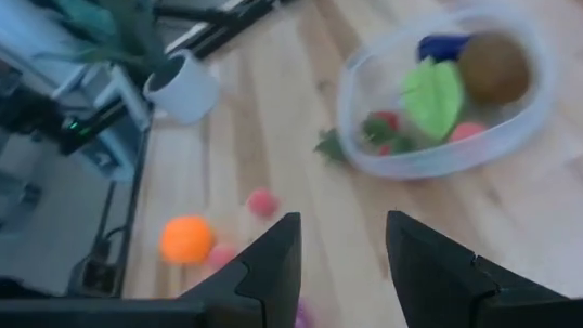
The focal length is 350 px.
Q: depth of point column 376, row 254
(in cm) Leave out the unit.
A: 28.6
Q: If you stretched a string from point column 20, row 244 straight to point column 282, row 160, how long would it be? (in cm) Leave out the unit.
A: 338.3
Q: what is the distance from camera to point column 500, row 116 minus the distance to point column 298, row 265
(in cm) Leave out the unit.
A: 19.2
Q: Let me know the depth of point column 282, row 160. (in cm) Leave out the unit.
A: 41.4
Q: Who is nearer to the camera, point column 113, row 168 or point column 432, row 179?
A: point column 432, row 179
